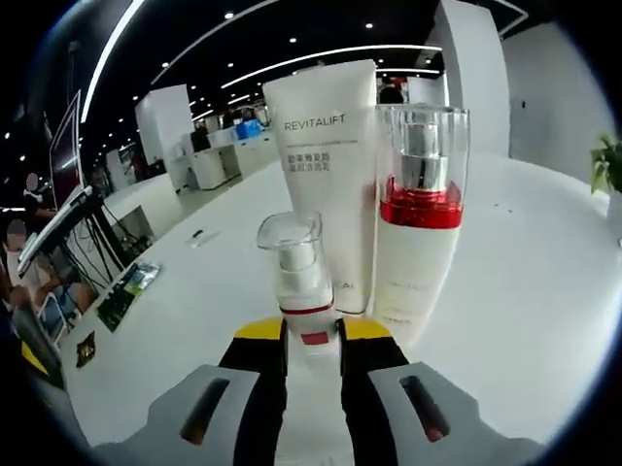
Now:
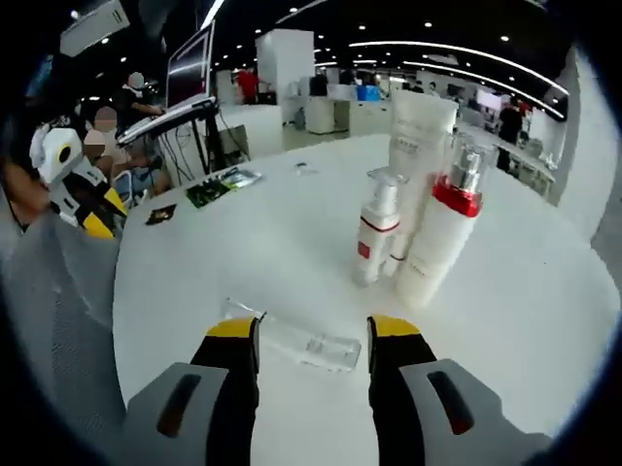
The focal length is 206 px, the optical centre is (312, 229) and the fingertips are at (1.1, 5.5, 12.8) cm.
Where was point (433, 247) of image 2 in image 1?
[409, 288]
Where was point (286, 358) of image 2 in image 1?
out of view
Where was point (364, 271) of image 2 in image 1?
[317, 354]
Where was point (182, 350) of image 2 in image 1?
out of view
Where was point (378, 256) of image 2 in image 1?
[329, 339]
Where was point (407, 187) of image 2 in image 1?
[331, 228]
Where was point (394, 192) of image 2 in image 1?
[309, 251]
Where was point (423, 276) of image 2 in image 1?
[407, 322]
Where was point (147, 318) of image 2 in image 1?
out of view
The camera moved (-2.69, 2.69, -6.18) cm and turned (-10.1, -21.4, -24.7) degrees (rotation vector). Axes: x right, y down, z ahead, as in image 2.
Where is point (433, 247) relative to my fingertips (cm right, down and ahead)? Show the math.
In image 1: (409, 288)
Lens distortion: too large to triangulate
Depth ≈ 13.8 cm
Right of the camera ≈ 9.3 cm
Down from the camera ≈ 1.4 cm
From the fingertips = (right, down, depth) - fingertips = (9.3, 1.4, 13.8) - (1.1, 5.5, 12.8) = (8.2, -4.1, 1.0) cm
If I closed now, would that point be between the fingertips? no
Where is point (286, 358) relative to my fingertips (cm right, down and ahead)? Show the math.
In image 1: out of view, so can't triangulate
Depth ≈ 15.3 cm
Right of the camera ≈ -2.3 cm
Down from the camera ≈ 11.3 cm
From the fingertips = (right, down, depth) - fingertips = (-2.3, 11.3, 15.3) - (1.1, 5.5, 12.8) = (-3.4, 5.8, 2.5) cm
If I closed now, would that point be between the fingertips? no
